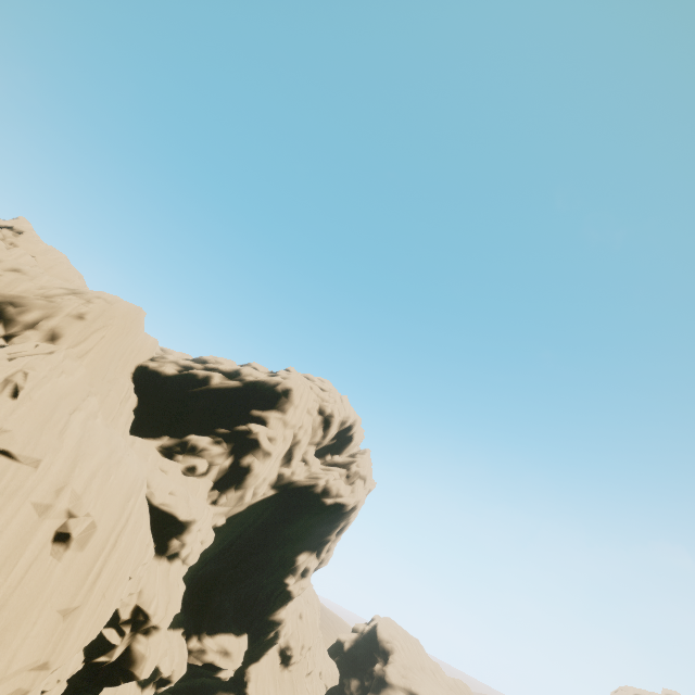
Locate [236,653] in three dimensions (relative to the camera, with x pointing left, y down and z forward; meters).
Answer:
(11.44, 31.42, 35.72)

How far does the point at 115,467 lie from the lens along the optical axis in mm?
18344

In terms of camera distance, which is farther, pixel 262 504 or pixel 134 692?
pixel 262 504

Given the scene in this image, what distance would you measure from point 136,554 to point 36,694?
5.74 m

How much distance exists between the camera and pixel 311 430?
3928cm

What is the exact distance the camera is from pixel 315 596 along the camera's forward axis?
69.8m

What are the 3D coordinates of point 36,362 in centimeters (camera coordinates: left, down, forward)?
(1620, 76, 1809)

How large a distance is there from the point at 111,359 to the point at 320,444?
24005mm

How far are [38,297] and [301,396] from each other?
23.0m

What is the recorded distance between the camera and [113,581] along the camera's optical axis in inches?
642

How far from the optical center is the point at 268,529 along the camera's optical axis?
3741 cm

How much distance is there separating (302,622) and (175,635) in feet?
81.5

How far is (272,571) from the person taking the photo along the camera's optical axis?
1553 inches

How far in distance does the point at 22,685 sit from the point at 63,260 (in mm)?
43074

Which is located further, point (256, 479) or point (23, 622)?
point (256, 479)

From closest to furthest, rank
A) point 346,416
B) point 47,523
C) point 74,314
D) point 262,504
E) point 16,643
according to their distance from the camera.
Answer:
1. point 16,643
2. point 47,523
3. point 74,314
4. point 262,504
5. point 346,416

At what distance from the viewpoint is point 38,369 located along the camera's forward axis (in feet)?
58.0

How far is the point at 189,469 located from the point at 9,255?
24561 millimetres

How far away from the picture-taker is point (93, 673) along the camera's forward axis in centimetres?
2027

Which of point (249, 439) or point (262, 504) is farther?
point (262, 504)

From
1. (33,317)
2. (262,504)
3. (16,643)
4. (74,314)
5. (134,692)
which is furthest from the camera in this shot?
(262,504)

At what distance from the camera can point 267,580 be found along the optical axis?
39.9 meters

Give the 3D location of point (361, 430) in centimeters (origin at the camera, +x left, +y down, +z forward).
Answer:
(-190, 1165, 4872)
